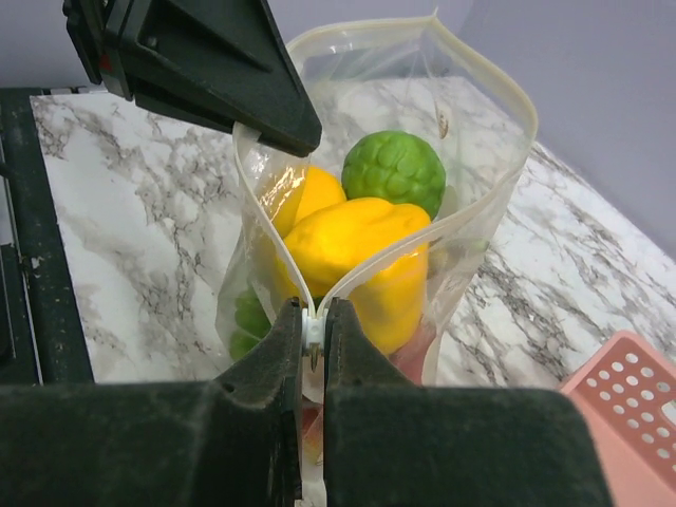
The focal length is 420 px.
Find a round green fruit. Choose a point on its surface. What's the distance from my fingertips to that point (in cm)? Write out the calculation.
Where the fingertips would meet: pixel (324, 310), depth: about 14.9 cm
Round green fruit: pixel (393, 169), depth: about 25.0 cm
Ahead = object depth - fingertip depth = 25.0 - 14.9 = 10.1 cm
Right of the fingertips: about 3.7 cm
Down from the fingertips: about -7.2 cm
Total distance = sqrt(ahead^2 + right^2 + down^2) = sqrt(10.1^2 + 3.7^2 + (-7.2)^2) = 12.9 cm
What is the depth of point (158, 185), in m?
0.426
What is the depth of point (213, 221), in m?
0.415
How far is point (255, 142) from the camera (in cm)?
18.4
